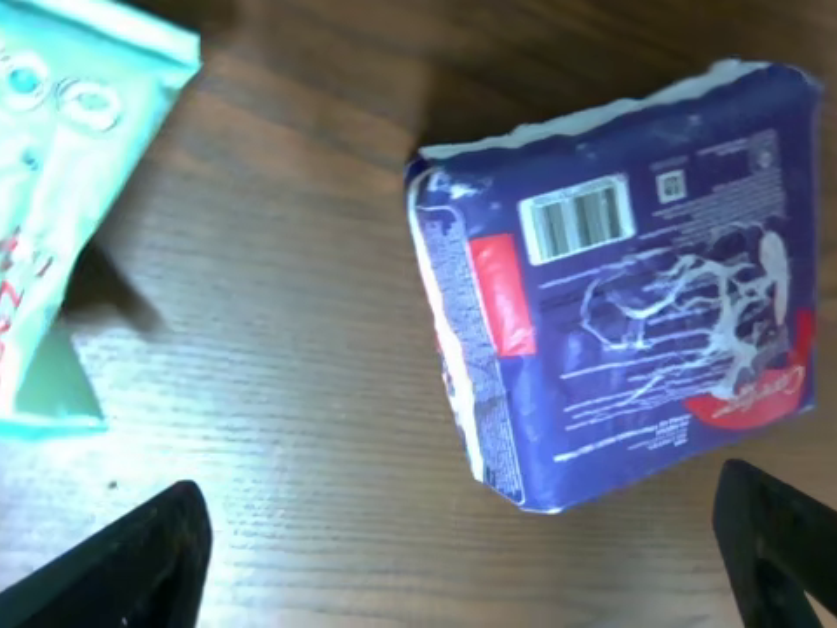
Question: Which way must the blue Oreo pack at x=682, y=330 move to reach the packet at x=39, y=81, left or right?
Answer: Left.

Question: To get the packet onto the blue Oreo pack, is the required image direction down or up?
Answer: Down.

